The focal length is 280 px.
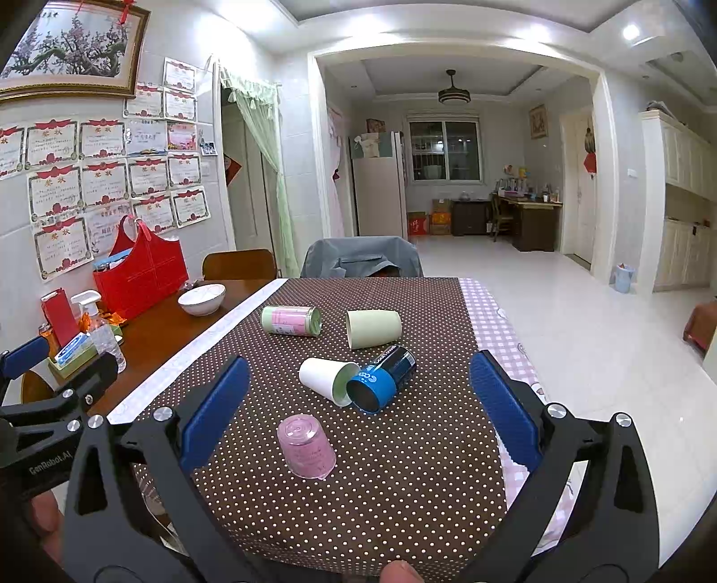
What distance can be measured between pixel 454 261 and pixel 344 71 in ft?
9.079

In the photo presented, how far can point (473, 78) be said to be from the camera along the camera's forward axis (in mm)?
3085

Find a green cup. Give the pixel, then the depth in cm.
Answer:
(373, 328), 53.1 cm

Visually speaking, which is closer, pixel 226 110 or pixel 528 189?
pixel 226 110

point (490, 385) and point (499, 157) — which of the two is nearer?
point (490, 385)

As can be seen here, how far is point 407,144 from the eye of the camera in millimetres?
4577

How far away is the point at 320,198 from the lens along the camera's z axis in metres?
2.500

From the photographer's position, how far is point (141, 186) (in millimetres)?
943

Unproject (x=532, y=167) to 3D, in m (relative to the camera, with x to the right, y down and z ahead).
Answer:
(2.986, -1.895, 3.851)

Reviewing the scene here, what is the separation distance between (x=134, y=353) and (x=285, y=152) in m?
2.275

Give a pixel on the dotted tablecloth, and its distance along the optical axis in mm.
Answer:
(403,470), 281 mm

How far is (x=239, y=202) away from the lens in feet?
7.871

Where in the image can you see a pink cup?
(306, 446)

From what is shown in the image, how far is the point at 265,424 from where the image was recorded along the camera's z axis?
1.199 ft

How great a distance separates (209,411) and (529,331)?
208.9 cm

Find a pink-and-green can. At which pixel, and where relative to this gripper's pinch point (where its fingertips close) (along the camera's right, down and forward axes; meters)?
(291, 320), offset (-0.151, 0.059, 0.465)

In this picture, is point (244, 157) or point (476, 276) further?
point (476, 276)

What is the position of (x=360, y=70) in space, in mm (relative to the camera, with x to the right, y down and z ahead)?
(5, -2598, 2787)

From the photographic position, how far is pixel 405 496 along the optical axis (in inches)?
9.55

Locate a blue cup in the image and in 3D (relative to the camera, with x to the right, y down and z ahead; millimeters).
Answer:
(381,378), at (31, 145, 377)

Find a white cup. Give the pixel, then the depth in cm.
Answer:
(324,380), 39.6 cm

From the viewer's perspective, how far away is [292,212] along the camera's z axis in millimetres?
2525

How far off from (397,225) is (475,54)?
2613 millimetres
